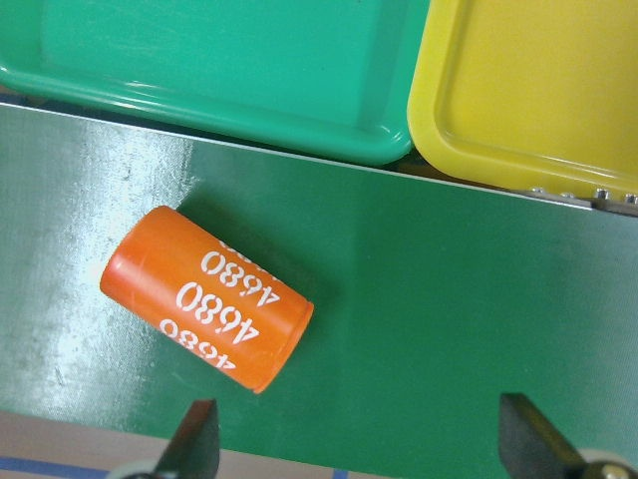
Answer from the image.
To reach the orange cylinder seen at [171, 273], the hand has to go left.
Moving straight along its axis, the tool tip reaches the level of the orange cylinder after 2.8 cm.
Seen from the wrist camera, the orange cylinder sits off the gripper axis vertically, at 4.1 cm up.
